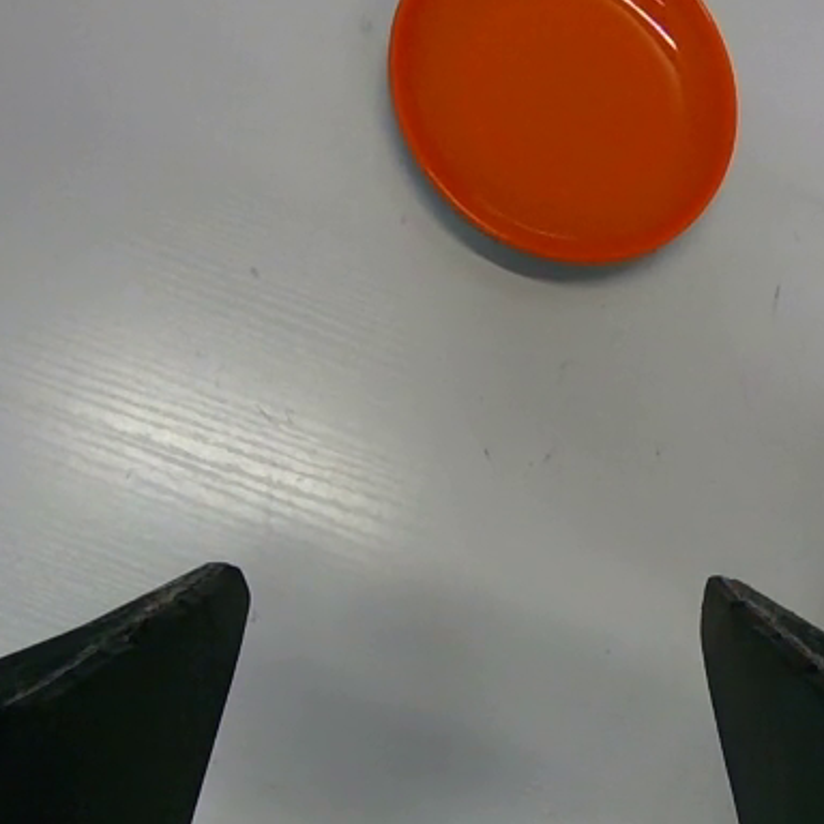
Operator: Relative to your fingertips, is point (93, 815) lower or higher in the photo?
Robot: lower
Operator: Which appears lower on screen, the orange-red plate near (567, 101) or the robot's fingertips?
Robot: the robot's fingertips
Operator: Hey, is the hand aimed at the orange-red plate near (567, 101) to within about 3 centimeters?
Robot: no
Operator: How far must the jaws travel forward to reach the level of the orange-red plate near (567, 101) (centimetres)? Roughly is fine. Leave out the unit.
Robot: 28
